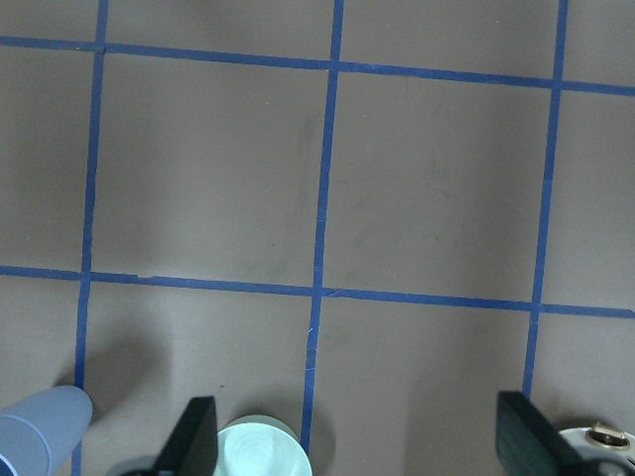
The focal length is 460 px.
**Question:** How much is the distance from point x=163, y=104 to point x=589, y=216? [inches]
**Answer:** approximately 18.4 in

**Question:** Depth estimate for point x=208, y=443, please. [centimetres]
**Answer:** approximately 13.6 cm

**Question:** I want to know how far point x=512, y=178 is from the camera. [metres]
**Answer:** approximately 0.490 m

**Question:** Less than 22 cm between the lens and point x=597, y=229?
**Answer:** no

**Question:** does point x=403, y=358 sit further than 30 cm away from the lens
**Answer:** yes

